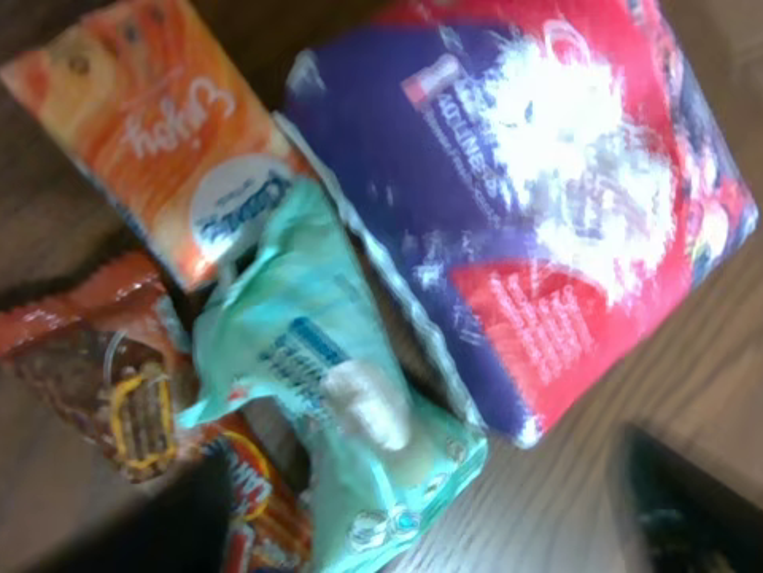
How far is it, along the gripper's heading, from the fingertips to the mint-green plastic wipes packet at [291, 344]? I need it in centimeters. approximately 5.8cm
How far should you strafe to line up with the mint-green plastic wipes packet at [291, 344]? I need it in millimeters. left by 37mm
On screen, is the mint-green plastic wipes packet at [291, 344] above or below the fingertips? above
